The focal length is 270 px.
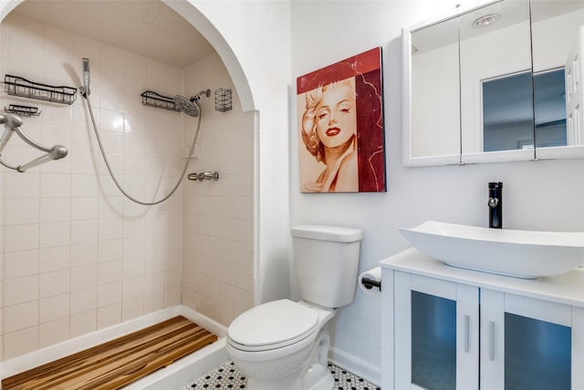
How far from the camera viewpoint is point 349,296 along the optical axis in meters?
1.48

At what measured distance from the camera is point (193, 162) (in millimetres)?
2270

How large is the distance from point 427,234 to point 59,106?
2213 mm

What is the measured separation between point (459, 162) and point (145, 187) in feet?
6.88

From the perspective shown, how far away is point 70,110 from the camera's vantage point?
179cm

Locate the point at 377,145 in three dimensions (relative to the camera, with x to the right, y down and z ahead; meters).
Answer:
(0.44, -0.25, 1.42)

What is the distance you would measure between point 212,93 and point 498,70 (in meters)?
1.78

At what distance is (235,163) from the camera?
1.86 metres

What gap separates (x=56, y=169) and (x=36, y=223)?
0.35 meters

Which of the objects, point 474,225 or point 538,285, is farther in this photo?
point 474,225

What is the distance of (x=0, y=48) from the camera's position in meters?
1.52

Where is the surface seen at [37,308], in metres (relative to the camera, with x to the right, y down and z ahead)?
(-1.56, 0.69, 1.68)

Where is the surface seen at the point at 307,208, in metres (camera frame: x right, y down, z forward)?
(0.10, 0.09, 1.77)

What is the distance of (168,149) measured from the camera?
229 centimetres

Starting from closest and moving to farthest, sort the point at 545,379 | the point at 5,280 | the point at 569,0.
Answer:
1. the point at 545,379
2. the point at 569,0
3. the point at 5,280

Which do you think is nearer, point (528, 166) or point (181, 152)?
point (528, 166)

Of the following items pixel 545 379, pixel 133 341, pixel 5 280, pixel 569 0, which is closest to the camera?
pixel 545 379

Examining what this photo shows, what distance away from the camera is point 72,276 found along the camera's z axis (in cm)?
181

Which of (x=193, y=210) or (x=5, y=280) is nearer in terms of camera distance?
(x=5, y=280)

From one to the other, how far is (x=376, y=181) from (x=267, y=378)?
103 centimetres

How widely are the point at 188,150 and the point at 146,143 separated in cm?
31

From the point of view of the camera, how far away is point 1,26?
62.8 inches

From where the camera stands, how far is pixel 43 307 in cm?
170
